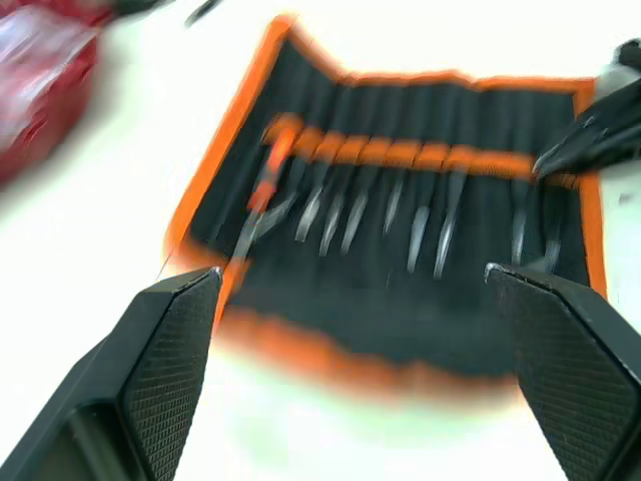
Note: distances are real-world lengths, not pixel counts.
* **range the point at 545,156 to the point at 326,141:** 115 mm
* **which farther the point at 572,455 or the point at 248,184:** the point at 248,184
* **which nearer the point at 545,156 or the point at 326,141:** the point at 545,156
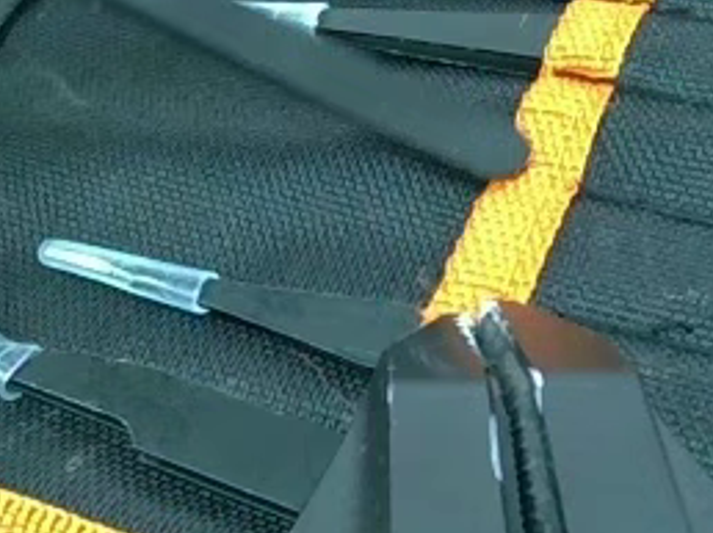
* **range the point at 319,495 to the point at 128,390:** 41 mm
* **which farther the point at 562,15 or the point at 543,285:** the point at 562,15
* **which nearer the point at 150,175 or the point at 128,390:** the point at 128,390
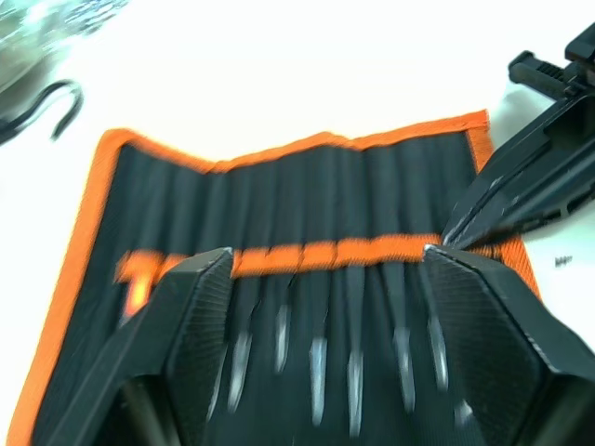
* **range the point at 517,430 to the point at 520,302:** 21 mm
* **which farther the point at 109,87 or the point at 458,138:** the point at 109,87
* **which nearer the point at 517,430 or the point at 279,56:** the point at 517,430
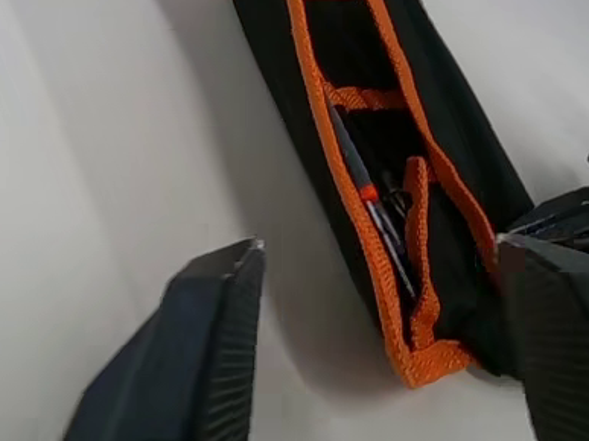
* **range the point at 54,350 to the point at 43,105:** 68 mm
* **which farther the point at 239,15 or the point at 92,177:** the point at 239,15
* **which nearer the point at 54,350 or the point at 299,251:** the point at 54,350
